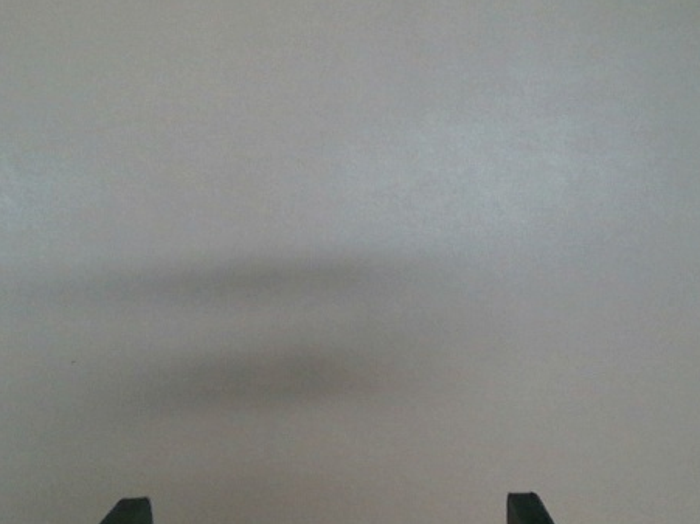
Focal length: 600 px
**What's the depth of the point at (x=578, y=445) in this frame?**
approximately 535 millimetres

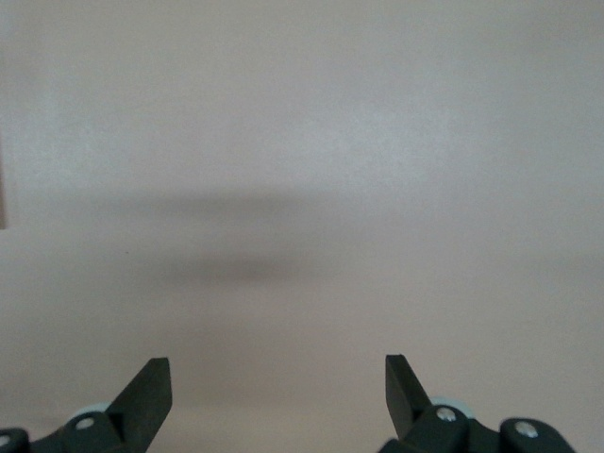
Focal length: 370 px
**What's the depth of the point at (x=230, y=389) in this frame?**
approximately 558 millimetres

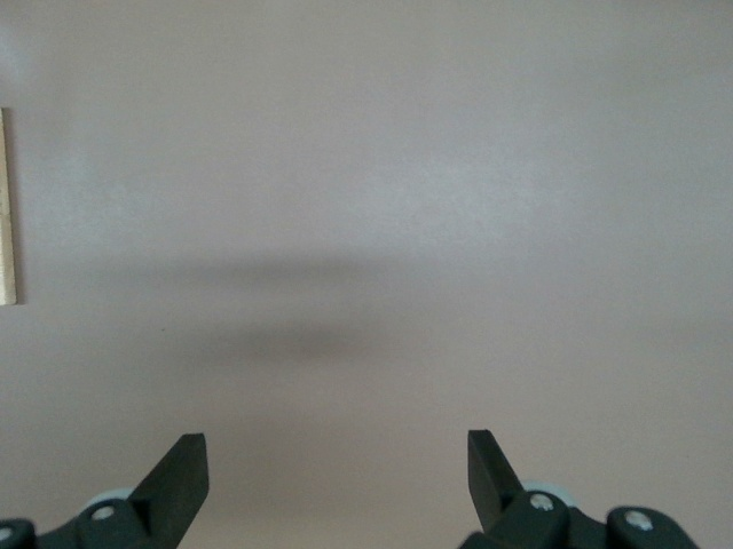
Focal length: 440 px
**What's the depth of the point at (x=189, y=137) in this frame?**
approximately 531 millimetres

